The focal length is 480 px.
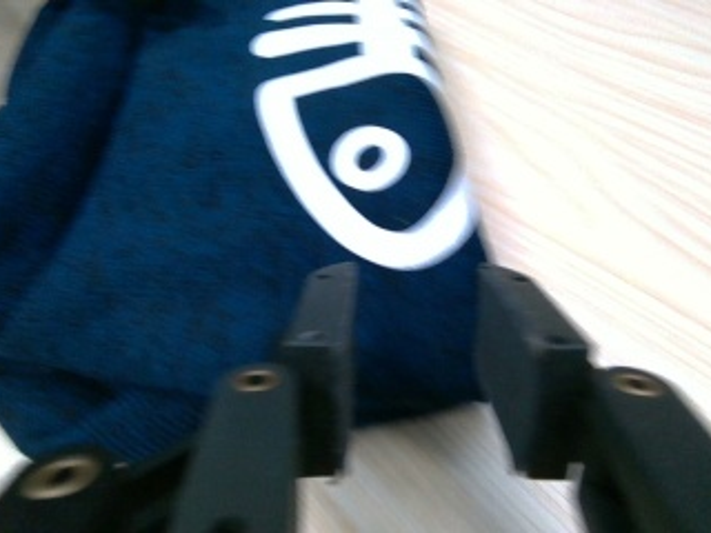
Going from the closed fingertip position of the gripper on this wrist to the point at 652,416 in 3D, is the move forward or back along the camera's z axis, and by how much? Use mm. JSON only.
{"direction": "back", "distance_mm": 52}

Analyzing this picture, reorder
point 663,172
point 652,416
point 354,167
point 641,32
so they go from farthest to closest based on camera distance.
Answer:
point 641,32
point 663,172
point 354,167
point 652,416

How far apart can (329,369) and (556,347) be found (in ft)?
0.110

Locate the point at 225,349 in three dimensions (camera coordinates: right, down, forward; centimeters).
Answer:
(-3.5, 2.3, 13.2)

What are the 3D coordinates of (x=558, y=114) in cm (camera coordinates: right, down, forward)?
(9.0, -6.7, 21.0)

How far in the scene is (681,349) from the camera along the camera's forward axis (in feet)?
0.492

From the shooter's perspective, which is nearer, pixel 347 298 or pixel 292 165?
pixel 347 298

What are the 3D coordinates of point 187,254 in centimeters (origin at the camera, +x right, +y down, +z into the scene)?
(-5.4, -0.4, 15.6)

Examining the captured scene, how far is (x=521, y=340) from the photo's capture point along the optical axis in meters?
0.075

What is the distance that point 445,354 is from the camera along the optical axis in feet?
0.393

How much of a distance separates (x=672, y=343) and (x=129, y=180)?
7.72 inches

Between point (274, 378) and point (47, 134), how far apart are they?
0.165m

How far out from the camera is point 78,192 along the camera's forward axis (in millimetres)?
184

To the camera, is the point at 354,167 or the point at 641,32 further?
the point at 641,32

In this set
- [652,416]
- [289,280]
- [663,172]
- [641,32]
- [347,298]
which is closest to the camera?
[652,416]

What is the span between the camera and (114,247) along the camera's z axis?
0.163 metres

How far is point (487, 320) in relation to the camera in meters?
0.092

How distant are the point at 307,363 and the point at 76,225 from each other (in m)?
0.141

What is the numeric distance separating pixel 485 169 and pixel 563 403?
0.139 metres

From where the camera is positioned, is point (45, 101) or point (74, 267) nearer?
point (74, 267)

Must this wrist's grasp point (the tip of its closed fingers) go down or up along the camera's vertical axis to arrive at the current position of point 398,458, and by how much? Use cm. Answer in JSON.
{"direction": "down", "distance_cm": 4.9}

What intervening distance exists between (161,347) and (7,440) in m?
0.051

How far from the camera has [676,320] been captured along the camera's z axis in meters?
0.155

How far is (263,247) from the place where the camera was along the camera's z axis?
154mm

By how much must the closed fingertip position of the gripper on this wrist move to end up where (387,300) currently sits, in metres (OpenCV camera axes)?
(-0.003, 0.003, 0.017)

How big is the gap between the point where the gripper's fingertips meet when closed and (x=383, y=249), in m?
0.034

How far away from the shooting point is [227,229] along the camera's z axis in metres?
0.161
